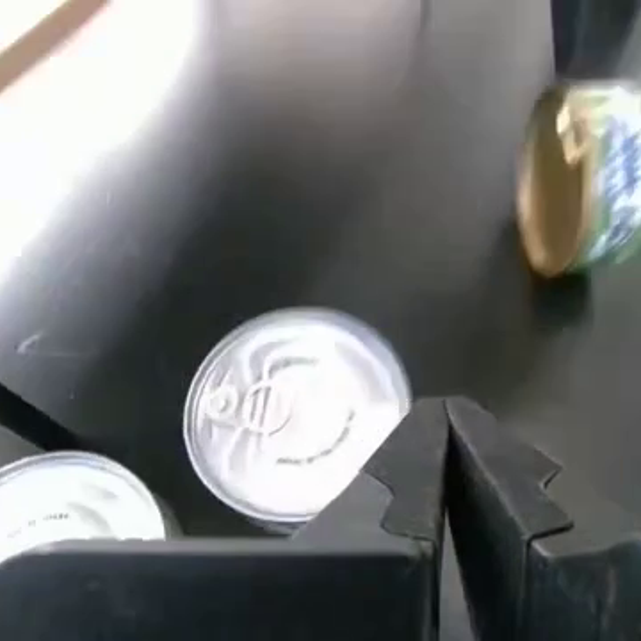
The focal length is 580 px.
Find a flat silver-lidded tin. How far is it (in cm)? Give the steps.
Pixel: (296, 410)
Endpoints: (216, 494), (359, 321)
Size in pixels = sqrt((359 - 216)^2 + (494 - 321)^2) = 224 px
Physical size: about 8.6 cm
Depth = focal length * physical size / size in pixels = 580 * 8.6 / 224 = 22.3 cm
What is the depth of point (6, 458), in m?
0.239
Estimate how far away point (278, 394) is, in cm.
22.3
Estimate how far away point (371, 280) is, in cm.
28.7
